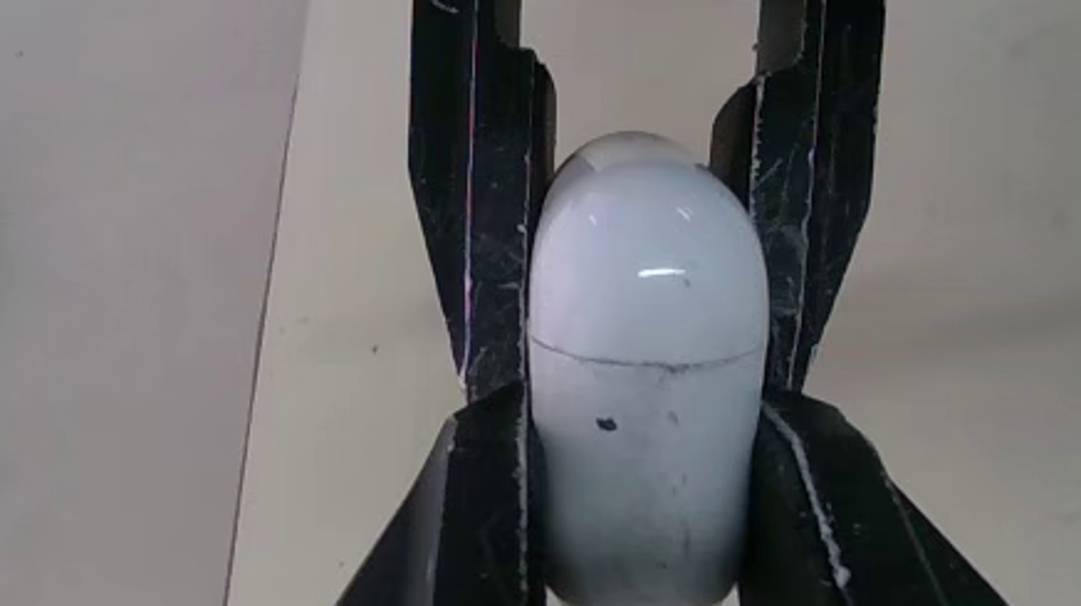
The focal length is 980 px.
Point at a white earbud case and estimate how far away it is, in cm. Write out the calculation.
Pixel: (646, 411)
Edges: (530, 385), (760, 385)
Size in pixels = 760 - 530 = 230 px
True size ≈ 1.9 cm
Depth = focal length × true size / size in pixels = 980 × 1.9 / 230 = 8.1 cm
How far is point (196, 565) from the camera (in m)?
0.250
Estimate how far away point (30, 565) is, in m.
0.277
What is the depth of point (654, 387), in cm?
7.6
